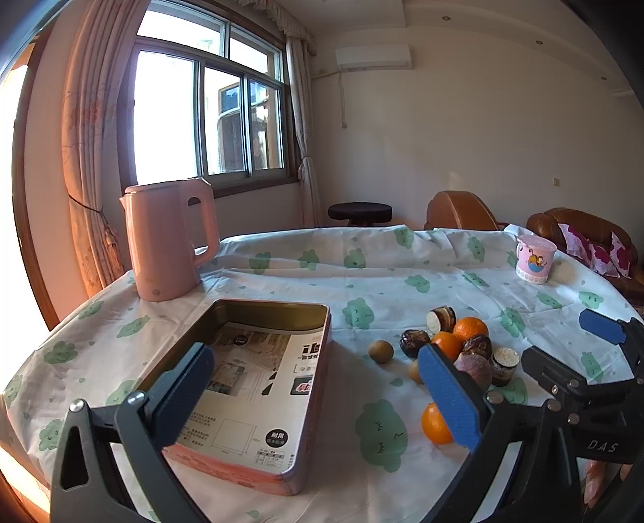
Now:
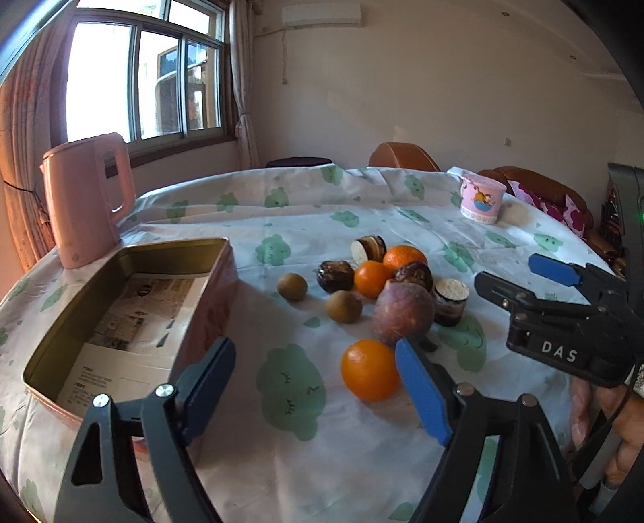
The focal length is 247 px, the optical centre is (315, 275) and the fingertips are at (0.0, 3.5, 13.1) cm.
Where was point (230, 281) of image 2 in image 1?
[328, 343]
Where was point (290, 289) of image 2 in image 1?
[381, 354]
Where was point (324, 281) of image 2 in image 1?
[406, 347]
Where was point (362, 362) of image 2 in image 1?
[440, 417]
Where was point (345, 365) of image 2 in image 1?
[425, 418]
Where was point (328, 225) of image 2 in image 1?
[403, 290]
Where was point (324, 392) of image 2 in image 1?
[406, 437]
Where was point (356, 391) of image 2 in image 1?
[430, 437]
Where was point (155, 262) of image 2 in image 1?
[251, 315]
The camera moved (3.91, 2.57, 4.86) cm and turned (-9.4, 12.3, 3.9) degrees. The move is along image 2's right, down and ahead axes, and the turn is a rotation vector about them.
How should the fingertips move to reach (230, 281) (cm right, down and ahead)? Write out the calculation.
Same point in image 1: (328, 343)
Lens distortion: too large to triangulate
Estimated depth ≈ 21.4 cm
Right of the camera ≈ -7.7 cm
Down from the camera ≈ 0.5 cm
Offset = (right, down, depth) - fingertips = (-7.7, 0.5, 21.4) - (0.0, 3.5, 13.1) = (-7.7, -3.0, 8.3) cm
Would closing now pinch that exact spot? no
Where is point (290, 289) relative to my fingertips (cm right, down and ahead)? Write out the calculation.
Same point in image 1: (381, 354)
Lens distortion: too large to triangulate
Estimated depth ≈ 21.2 cm
Right of the camera = (x - centre x) · depth / focal length = (290 - 315) · 21.2 / 247 = -2.1 cm
Down from the camera = (y - centre y) · depth / focal length = (289 - 275) · 21.2 / 247 = 1.2 cm
Offset = (right, down, depth) - fingertips = (-2.1, 1.2, 21.2) - (0.0, 3.5, 13.1) = (-2.1, -2.3, 8.1) cm
Would closing now pinch that exact spot? no
